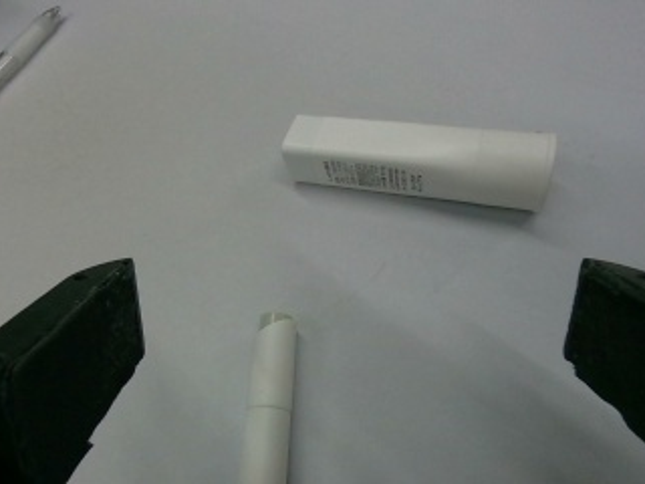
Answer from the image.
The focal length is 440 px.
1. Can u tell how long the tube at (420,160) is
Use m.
0.087
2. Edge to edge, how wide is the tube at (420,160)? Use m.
0.024
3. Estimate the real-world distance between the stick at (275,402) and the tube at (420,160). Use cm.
8.6
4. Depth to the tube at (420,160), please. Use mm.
140
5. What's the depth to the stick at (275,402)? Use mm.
121
